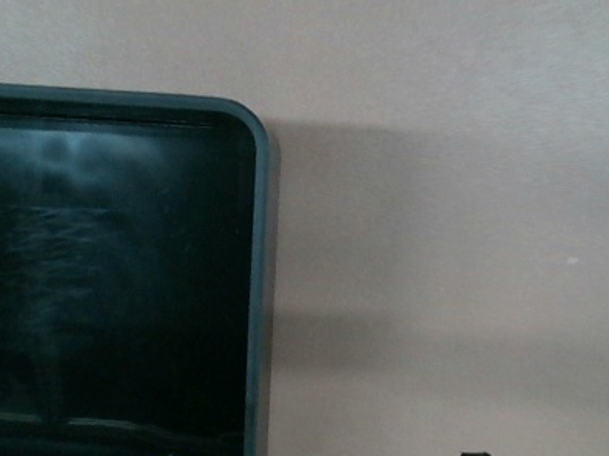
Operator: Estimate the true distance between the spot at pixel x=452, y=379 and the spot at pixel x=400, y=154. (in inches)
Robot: Roughly 4.4 in in a straight line.
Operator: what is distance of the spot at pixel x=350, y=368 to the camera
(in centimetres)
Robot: 28.7 cm, roughly.
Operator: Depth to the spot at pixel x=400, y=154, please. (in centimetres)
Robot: 26.7 cm, roughly.
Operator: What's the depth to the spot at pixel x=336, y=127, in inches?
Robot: The spot at pixel x=336, y=127 sits about 10.6 in away.
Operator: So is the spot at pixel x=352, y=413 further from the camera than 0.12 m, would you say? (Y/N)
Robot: Y.
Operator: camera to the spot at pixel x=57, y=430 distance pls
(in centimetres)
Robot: It's about 29.1 cm away.
